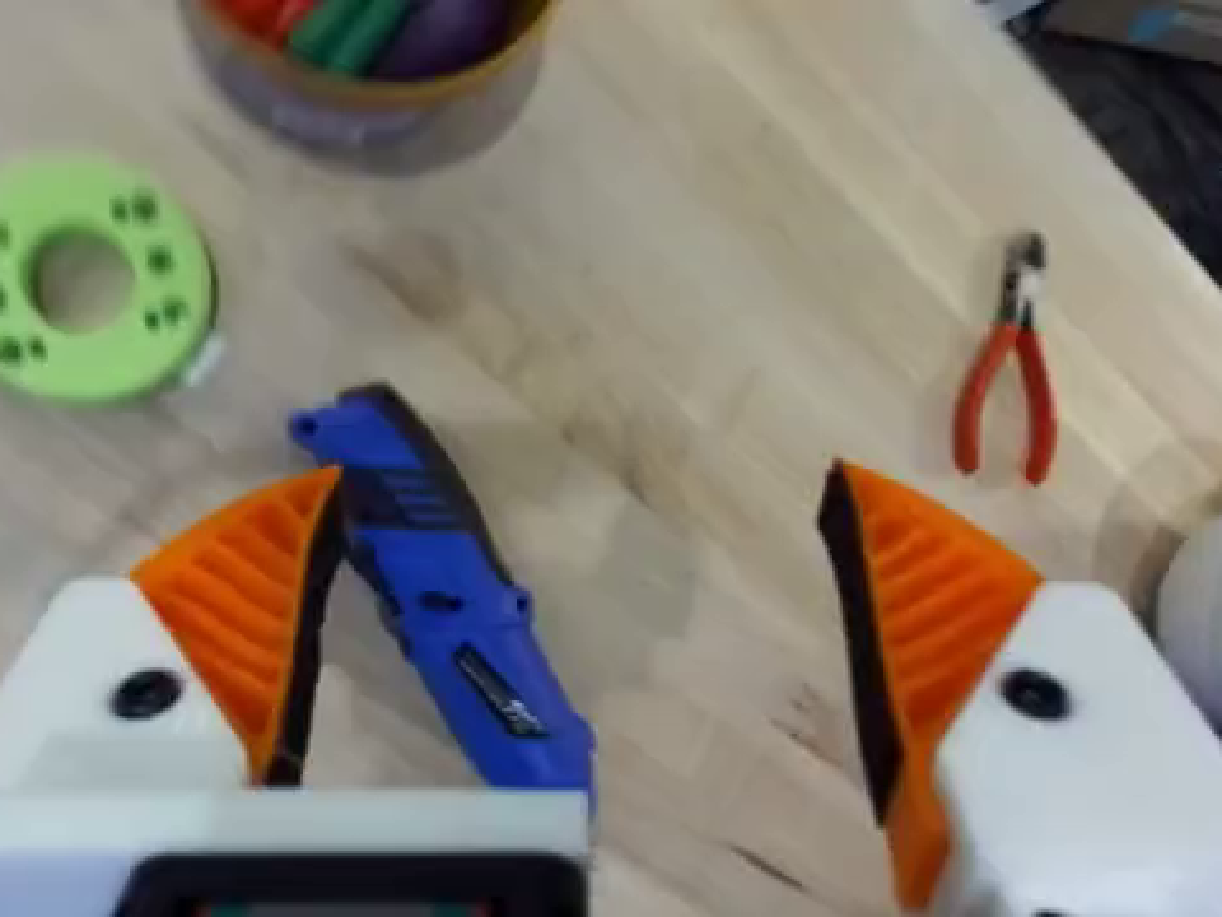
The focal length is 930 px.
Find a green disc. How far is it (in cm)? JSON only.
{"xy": [77, 276], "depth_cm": 35.4}
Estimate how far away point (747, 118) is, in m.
0.45
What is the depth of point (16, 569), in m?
0.35
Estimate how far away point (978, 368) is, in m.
0.49
